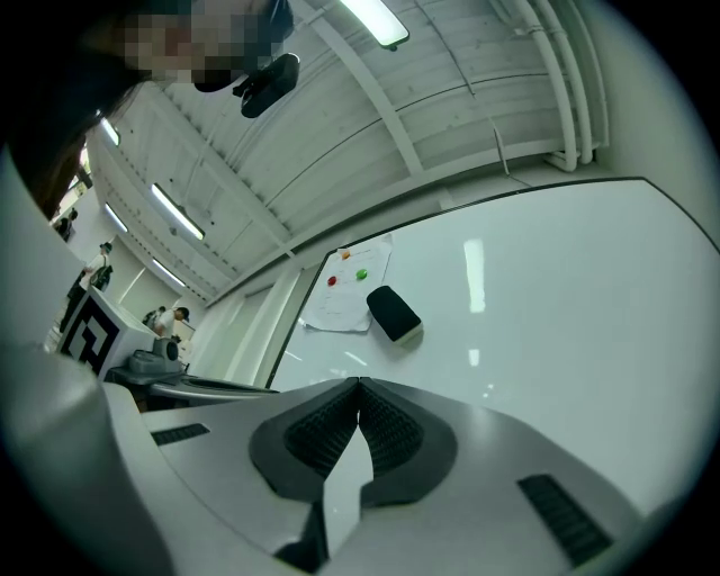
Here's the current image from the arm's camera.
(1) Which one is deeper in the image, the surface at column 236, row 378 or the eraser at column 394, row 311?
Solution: The surface at column 236, row 378.
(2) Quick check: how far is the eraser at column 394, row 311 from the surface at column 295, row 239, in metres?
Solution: Roughly 1.91 metres.
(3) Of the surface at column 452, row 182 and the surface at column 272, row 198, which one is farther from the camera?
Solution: The surface at column 272, row 198.
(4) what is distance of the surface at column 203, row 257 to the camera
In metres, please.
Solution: Roughly 2.42 metres.
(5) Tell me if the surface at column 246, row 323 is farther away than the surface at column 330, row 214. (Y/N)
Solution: Y.
